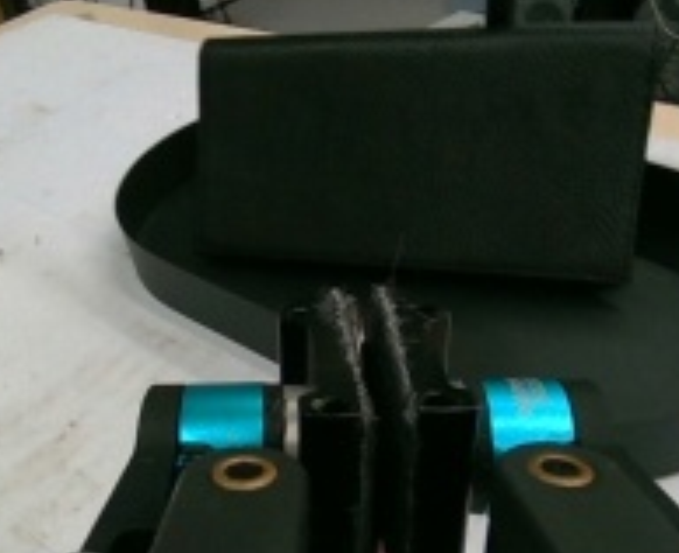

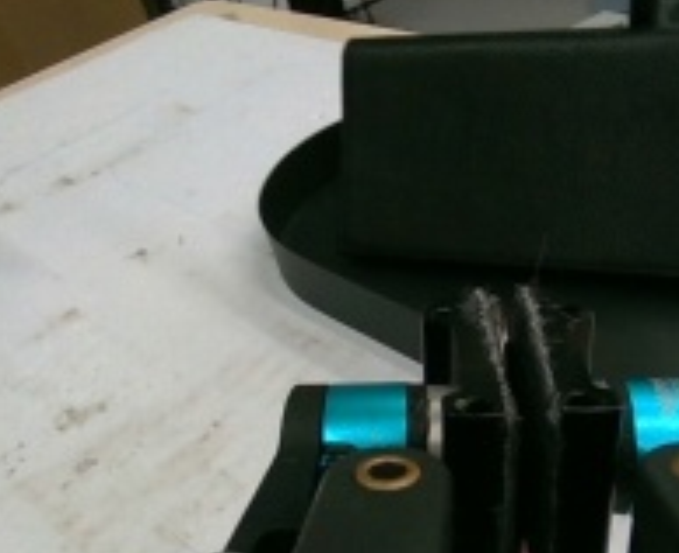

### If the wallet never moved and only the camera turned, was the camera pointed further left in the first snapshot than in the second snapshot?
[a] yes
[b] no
[b] no

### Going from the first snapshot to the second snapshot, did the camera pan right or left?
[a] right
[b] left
[b] left

